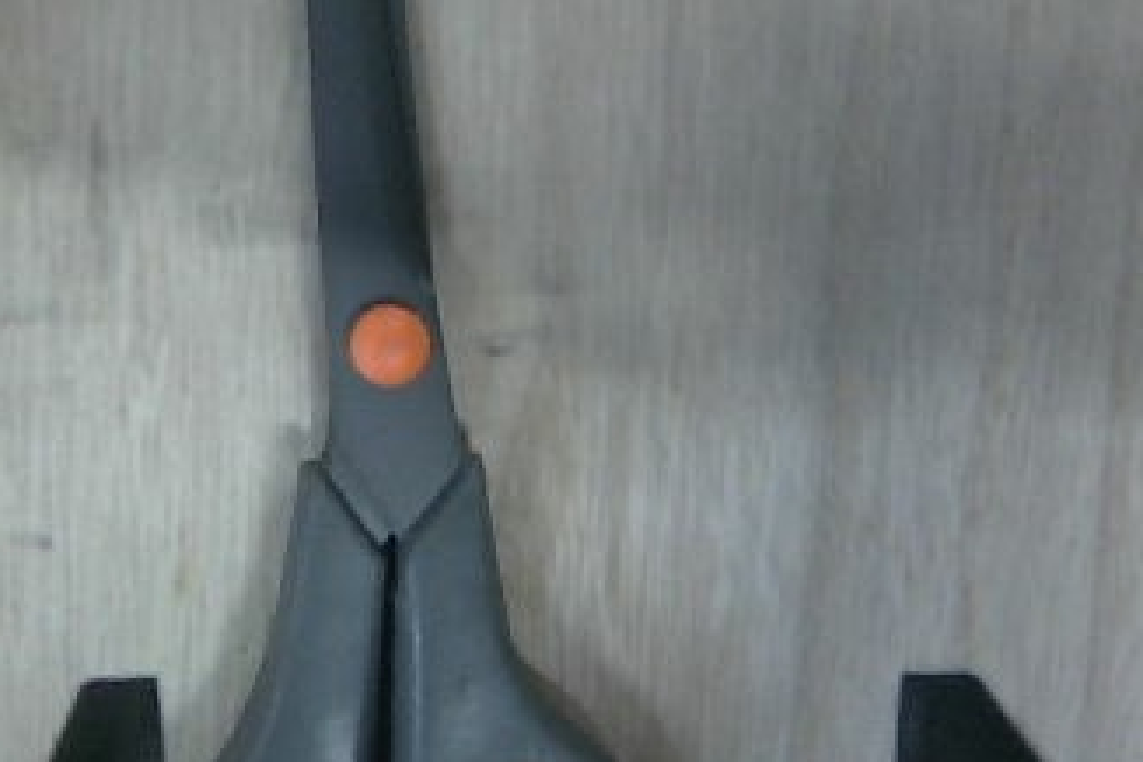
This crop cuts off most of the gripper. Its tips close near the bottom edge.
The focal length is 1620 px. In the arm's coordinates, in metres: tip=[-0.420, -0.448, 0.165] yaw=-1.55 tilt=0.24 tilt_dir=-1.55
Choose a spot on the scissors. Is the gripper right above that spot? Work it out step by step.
Scissors: pixel (393, 718)
Spot straight below the gripper: (420, 601)
Gap right in the image ~ -0.003 m
Gap up in the image ~ -0.016 m
Image right, in the arm's axes = (cos(yaw), sin(yaw)) = (cos(-1.55), sin(-1.55)) = (0.021, -1.000)
Image up, in the arm's axes = (-sin(yaw), cos(yaw)) = (1.000, 0.021)
Move = gap right * image right + gap up * image up = -0.003 * (0.021, -1.000) + (-0.016) * (1.000, 0.021) = (-0.016, 0.003) m
New position = tip + move = (-0.420, -0.448) + (-0.016, 0.003) = (-0.436, -0.445) m
Distance to move = sqrt((-0.016)**2 + 0.003**2) = 0.016 m
Lined up (within 0.02 m)? 0.016 < 0.02, so yes
